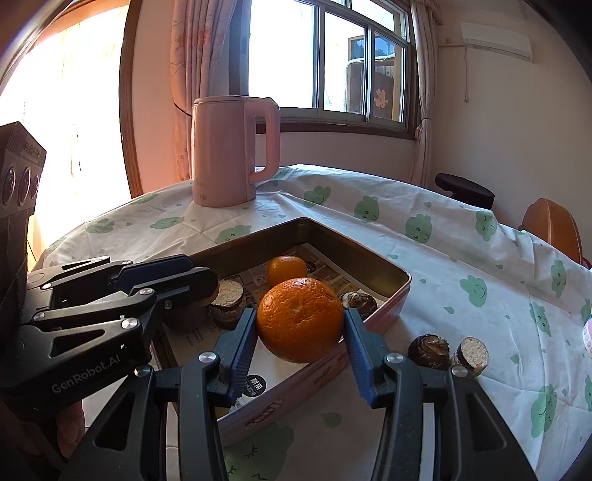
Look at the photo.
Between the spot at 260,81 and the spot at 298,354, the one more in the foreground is the spot at 298,354.
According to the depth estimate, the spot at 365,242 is 305 millimetres from the camera.
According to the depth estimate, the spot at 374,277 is 215 millimetres from the camera.
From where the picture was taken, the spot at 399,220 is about 331 millimetres away.
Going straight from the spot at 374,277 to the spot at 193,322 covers 172 millimetres.
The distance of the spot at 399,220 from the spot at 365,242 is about 81 millimetres.
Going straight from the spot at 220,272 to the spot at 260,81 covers 1267 millimetres.
